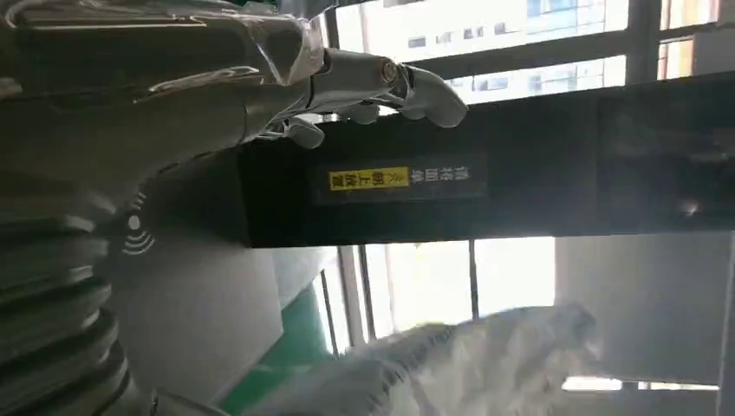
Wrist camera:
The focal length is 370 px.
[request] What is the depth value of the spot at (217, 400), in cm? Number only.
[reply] 42
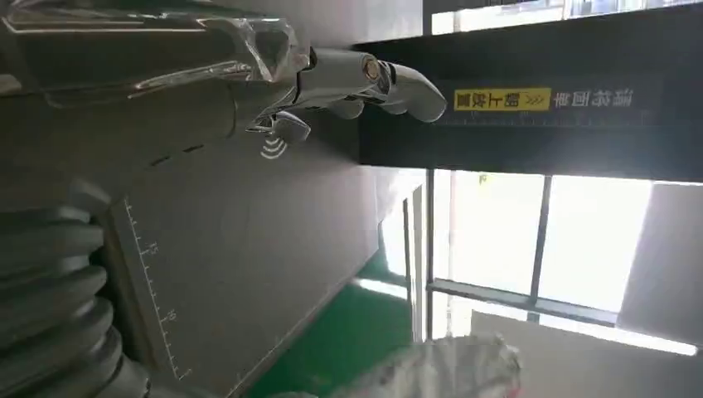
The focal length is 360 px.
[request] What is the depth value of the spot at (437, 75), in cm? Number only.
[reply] 39
